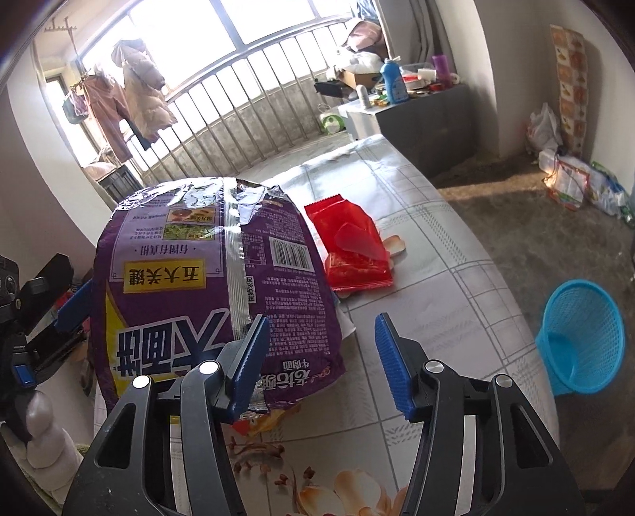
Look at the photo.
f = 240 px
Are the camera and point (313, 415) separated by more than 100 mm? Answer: Yes.
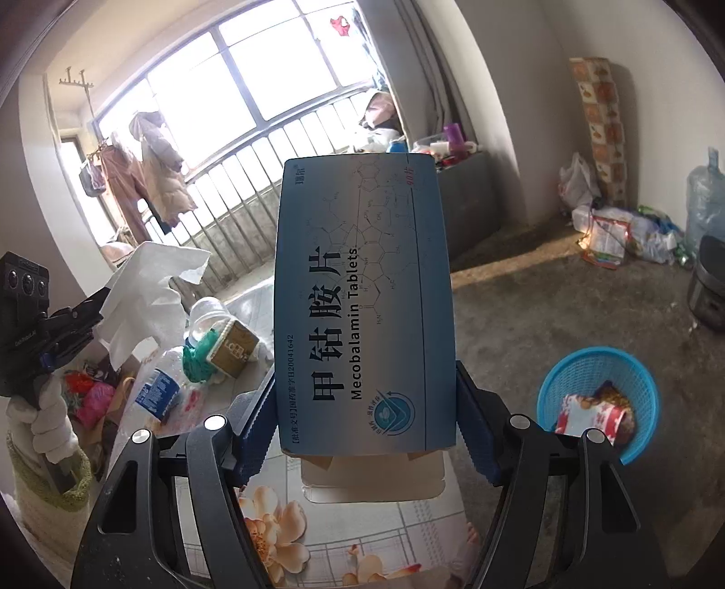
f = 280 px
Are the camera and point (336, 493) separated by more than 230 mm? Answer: No.
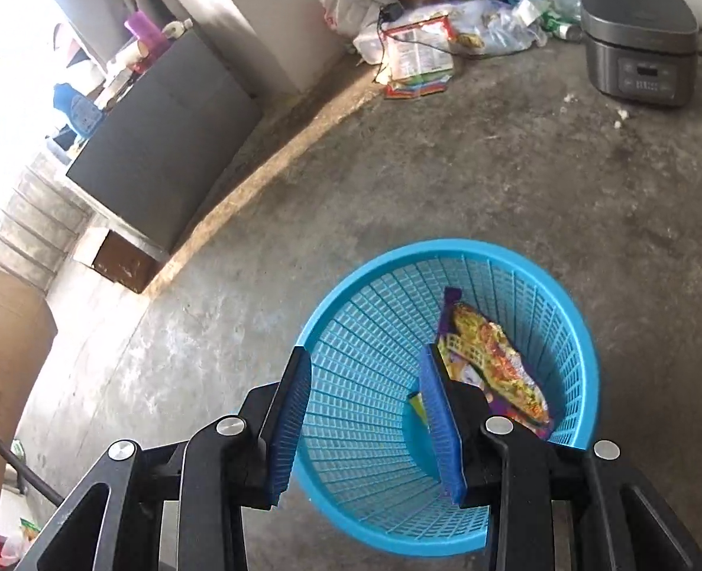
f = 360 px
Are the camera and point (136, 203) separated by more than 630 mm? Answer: Yes.
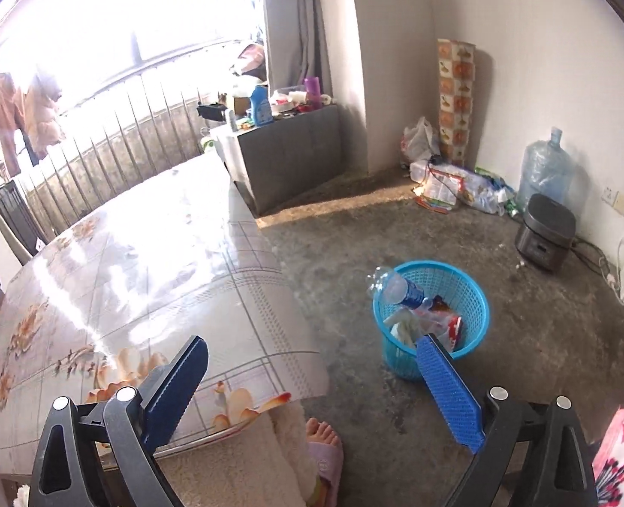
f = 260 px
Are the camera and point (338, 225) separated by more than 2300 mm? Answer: No.
